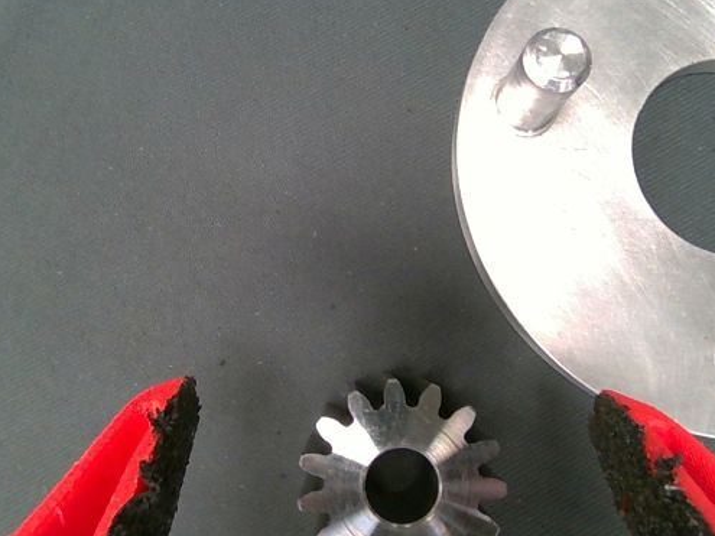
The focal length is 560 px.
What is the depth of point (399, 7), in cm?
15.2
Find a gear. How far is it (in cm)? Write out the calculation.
Pixel: (402, 493)
Opposite edges: (324, 484), (506, 490)
Size in the image = sqrt((506 - 324)^2 + (490 - 484)^2) = 182 px
Physical size ≈ 3.6 cm
Depth = focal length * physical size / size in the image = 560 * 3.6 / 182 = 11.1 cm
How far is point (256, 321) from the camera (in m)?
0.142
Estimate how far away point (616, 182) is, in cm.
13.8
